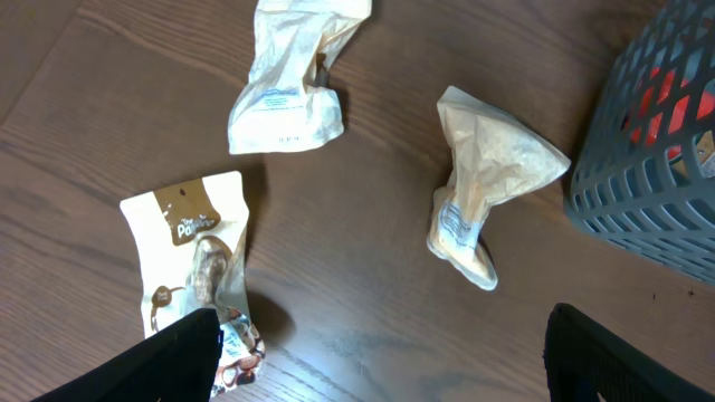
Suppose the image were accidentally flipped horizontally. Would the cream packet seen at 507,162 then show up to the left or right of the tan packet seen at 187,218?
left
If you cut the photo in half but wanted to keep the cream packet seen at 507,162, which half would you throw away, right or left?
left
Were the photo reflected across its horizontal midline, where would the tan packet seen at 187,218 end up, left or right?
left
